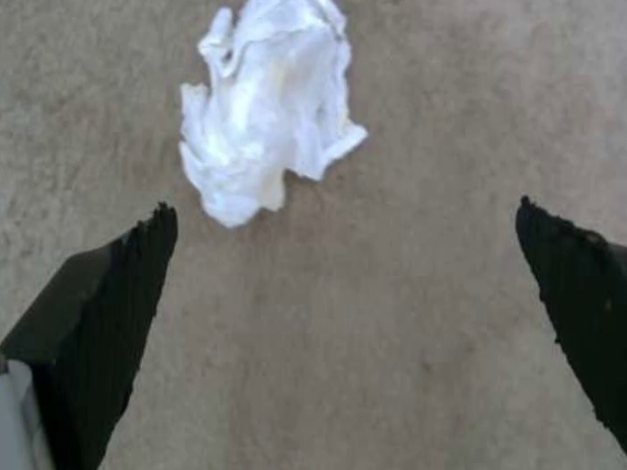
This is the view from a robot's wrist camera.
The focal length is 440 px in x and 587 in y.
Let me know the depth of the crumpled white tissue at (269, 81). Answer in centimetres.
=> Around 20.8 cm.
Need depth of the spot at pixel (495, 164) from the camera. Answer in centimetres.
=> The depth is 24.6 cm.
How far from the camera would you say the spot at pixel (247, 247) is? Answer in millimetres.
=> Depth: 228 mm.
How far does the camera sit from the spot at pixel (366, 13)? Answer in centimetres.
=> The depth is 25.3 cm.
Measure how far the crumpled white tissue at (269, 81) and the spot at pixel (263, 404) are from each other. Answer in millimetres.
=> Just about 118 mm.
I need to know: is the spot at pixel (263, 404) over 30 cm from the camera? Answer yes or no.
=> No
